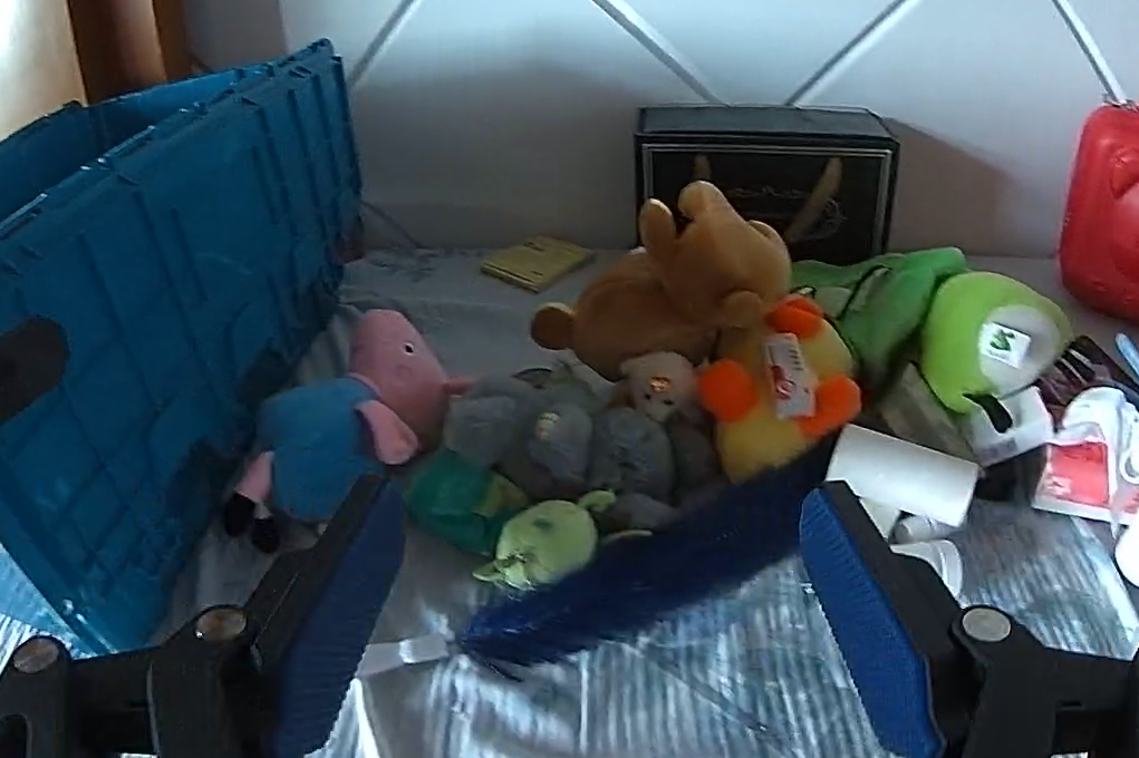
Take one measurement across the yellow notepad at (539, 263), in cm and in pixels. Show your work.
Real size ≈ 11.8 cm
Edge pixels: (498, 278), (585, 247)
Apparent size = √((585 - 498)² + (278 - 247)²) = 92 px
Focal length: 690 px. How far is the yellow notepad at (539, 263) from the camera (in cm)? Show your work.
Distance = focal length · real size / apparent size = 690 · 11.8 / 92 = 88.5 cm
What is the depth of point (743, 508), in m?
0.444
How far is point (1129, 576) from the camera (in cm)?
35.5
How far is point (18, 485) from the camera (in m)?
0.246
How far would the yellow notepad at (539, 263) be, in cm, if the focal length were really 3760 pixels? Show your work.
Distance = focal length · real size / apparent size = 3760 · 11.8 / 92 = 482.3 cm
